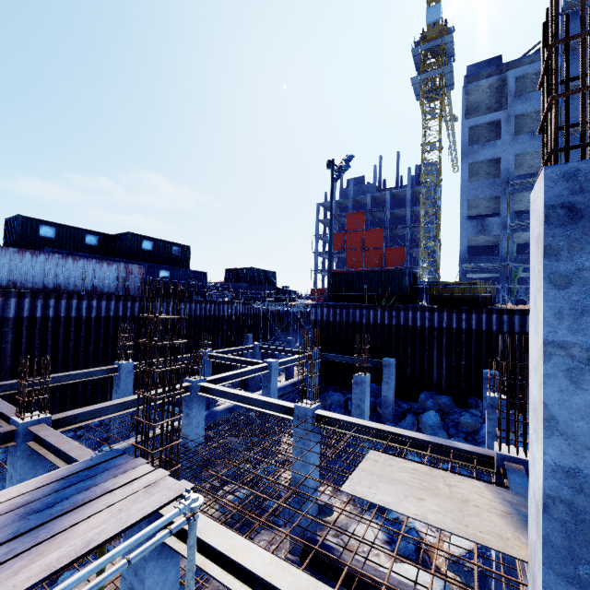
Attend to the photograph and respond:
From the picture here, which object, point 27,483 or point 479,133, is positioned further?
point 479,133

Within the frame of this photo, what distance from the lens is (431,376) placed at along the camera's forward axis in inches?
719

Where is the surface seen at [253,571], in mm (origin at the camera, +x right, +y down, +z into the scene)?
(-487, 3204, 3424)

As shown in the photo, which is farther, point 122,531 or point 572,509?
point 122,531

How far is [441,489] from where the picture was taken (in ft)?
16.6

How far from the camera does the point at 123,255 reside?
23828mm

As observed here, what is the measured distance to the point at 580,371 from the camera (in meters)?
1.97

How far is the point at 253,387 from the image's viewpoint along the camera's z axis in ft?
72.9

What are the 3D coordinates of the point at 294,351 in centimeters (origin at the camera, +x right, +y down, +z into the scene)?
(-3, 400, 2083)

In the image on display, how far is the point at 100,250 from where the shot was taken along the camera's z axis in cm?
2408

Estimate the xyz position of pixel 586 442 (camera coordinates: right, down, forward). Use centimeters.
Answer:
(192, 97, 194)

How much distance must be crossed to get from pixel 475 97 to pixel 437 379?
33936 millimetres

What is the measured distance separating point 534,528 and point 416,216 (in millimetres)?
66958

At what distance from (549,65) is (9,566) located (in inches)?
207

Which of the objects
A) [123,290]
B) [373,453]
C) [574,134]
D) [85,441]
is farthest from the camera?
[574,134]

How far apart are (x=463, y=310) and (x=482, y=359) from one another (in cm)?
293

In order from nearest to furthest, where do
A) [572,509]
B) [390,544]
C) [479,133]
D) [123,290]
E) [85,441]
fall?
[572,509] → [390,544] → [85,441] → [123,290] → [479,133]

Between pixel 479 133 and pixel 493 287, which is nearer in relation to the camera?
pixel 493 287

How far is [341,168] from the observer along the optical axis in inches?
943

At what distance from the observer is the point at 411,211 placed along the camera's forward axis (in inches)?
2336

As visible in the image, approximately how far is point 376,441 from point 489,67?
45912mm

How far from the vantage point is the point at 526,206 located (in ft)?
112

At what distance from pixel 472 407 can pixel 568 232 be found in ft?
59.4
